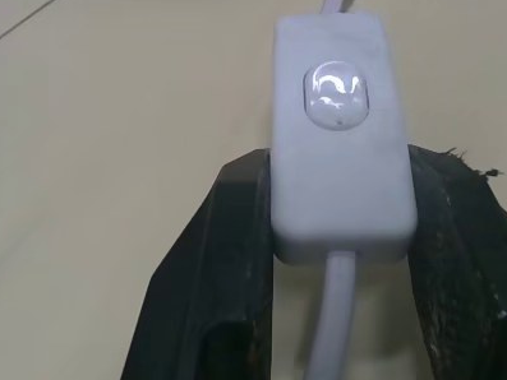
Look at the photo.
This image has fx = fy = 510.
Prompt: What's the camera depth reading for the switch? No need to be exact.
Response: Looks like 9 cm.

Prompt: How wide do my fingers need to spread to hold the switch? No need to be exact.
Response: About 2 cm across.

